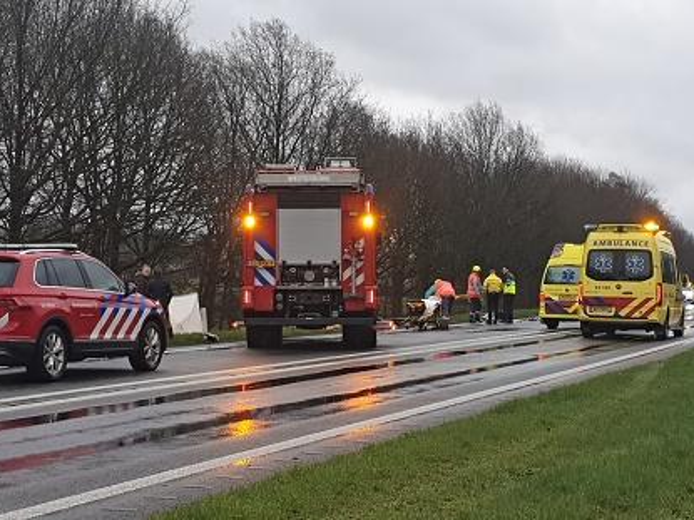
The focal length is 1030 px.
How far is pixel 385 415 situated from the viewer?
10.8 meters

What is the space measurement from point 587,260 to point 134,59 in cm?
1601

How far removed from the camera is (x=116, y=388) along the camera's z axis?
12879mm

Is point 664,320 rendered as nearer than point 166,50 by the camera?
Yes

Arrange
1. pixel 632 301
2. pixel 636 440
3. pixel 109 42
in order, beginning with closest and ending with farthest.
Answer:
pixel 636 440 < pixel 632 301 < pixel 109 42

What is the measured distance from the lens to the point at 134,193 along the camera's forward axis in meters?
33.8

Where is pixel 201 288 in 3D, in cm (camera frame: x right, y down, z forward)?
(-624, 122, 4405)

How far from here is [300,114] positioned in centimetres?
5369

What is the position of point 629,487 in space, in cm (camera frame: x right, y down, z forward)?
(180, 145, 665)

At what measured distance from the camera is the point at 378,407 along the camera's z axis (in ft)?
37.8

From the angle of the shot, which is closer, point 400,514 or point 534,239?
point 400,514

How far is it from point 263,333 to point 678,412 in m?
11.8

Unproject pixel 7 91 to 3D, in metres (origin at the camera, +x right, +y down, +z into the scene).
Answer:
(-9.48, -4.72, 28.48)

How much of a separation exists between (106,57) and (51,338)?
20.1m

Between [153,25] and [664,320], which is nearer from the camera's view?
[664,320]

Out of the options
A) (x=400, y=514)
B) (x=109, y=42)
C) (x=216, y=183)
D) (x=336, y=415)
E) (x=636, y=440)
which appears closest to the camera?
(x=400, y=514)

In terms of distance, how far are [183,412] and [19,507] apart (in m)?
4.51

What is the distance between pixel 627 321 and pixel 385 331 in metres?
6.86

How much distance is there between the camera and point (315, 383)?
45.7 feet

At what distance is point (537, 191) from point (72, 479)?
71.8 m

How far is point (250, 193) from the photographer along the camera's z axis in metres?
20.9

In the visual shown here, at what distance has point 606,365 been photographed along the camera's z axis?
1796 centimetres

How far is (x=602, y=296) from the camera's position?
26.0 m
